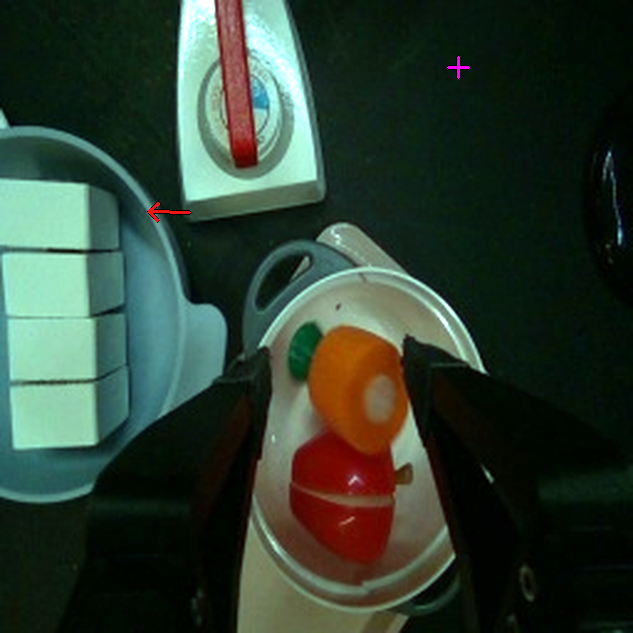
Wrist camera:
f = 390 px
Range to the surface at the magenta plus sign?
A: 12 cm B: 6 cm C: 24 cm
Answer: C
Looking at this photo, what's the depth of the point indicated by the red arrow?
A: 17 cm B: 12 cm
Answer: A
